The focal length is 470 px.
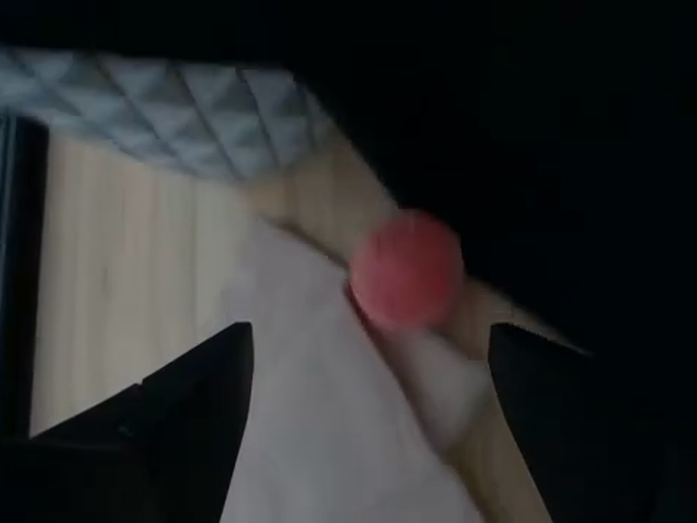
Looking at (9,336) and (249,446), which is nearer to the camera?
(249,446)

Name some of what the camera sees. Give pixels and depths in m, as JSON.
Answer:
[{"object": "pale sheet", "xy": [328, 422], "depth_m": 0.153}]

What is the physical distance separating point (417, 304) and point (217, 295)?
0.346 ft

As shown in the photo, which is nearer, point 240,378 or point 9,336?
point 240,378

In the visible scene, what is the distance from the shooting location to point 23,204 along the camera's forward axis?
28.9 cm

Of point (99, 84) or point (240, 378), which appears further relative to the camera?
point (99, 84)

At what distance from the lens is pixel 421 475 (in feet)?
0.45

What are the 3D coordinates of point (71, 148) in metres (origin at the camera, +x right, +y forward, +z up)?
(-0.177, 0.292, 0.072)

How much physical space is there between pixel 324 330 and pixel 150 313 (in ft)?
0.37

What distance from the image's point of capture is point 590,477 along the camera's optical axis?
73 mm

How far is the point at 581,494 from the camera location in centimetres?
7.5

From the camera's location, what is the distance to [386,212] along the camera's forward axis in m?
0.17

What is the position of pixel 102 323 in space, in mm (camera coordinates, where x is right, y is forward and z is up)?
(-132, 246, -33)

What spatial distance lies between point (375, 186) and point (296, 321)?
0.06 m

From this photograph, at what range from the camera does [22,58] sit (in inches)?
4.44

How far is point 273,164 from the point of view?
186mm

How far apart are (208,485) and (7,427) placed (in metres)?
0.25

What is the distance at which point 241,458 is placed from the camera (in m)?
0.17
